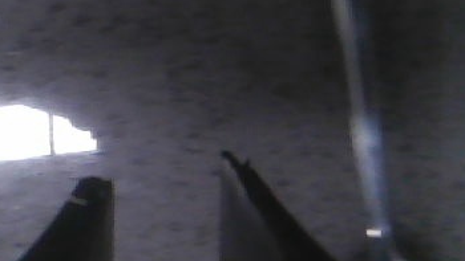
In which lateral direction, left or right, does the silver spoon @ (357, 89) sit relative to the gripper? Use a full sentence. Horizontally, the silver spoon @ (357, 89) is offset from the gripper to the right.
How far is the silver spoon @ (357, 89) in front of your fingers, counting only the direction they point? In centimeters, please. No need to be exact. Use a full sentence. Ignoring sideways offset, the silver spoon @ (357, 89) is ahead of the fingertips along the gripper's axis by 9 cm.
